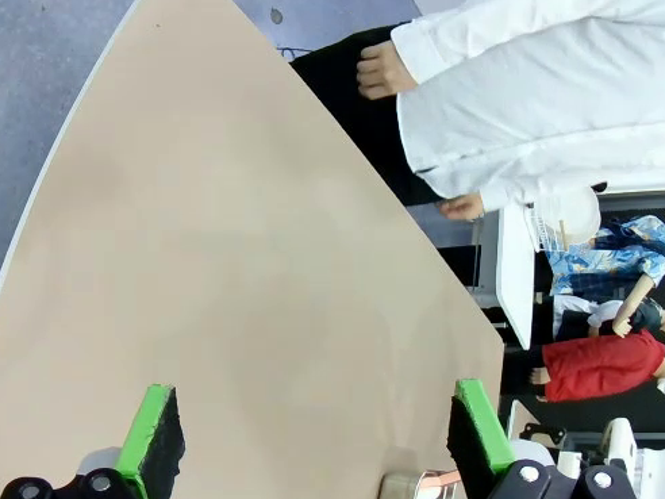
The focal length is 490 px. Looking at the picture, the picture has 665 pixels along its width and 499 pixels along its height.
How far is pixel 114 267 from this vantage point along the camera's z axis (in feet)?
0.964

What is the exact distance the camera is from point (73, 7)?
105.5 cm

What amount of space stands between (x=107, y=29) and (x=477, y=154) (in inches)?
41.14

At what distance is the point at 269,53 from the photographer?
0.446m

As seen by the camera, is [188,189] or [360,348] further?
[360,348]

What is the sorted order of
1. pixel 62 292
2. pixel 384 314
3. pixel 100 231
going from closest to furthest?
1. pixel 62 292
2. pixel 100 231
3. pixel 384 314

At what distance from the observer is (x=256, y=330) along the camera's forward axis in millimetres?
408

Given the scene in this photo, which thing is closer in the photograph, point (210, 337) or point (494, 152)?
point (210, 337)

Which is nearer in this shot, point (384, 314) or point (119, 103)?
point (119, 103)

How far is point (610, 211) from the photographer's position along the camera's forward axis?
4.637 meters

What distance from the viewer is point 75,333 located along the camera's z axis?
265mm

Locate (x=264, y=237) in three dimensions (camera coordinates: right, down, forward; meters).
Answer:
(-0.059, -0.011, 0.425)

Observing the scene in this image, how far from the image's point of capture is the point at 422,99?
0.698 meters

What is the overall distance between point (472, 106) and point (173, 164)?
0.479 meters

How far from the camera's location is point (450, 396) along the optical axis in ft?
2.742

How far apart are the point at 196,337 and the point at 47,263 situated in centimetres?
13.1

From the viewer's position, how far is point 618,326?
6.111 feet

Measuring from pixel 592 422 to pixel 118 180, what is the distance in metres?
4.735

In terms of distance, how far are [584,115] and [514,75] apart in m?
0.118

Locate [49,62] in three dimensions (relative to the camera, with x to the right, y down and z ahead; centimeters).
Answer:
(-68.8, -46.4, 100.5)

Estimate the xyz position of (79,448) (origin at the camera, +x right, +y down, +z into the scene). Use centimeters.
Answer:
(-15.4, 12.2, 25.6)

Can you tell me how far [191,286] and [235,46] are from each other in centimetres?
21.5

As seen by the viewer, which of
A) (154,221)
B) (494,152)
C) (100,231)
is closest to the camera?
(100,231)
